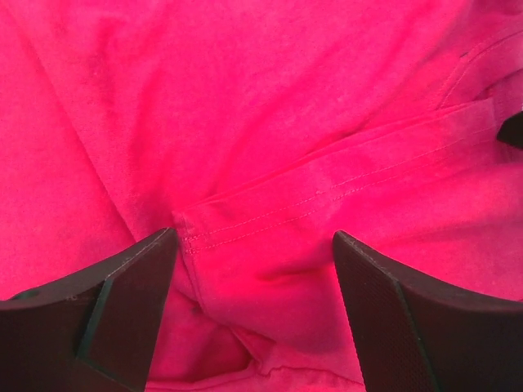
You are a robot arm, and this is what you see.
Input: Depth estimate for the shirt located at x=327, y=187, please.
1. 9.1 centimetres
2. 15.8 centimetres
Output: 2
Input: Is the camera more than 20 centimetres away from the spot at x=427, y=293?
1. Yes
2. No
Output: 2
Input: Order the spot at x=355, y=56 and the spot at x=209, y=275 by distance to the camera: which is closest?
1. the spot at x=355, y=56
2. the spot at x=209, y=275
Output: 2
